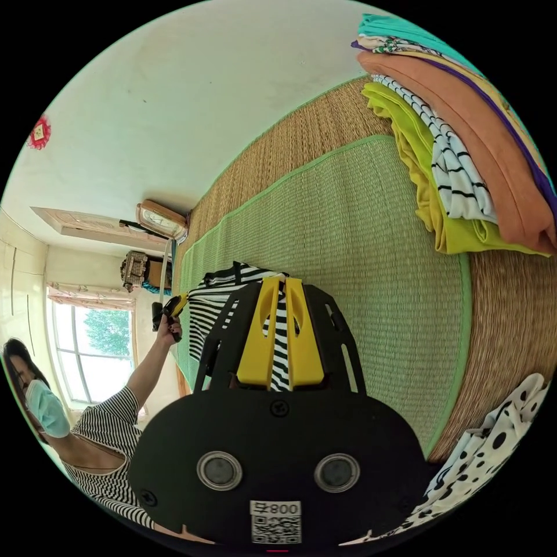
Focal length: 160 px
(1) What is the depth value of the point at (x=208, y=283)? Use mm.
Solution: 492
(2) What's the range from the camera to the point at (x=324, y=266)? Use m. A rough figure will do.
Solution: 0.22
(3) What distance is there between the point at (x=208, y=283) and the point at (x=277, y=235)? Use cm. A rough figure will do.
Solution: 31
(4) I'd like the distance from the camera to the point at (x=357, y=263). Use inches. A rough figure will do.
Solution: 7
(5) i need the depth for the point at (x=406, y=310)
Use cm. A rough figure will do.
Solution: 14
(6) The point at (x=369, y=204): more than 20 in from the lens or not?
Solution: no
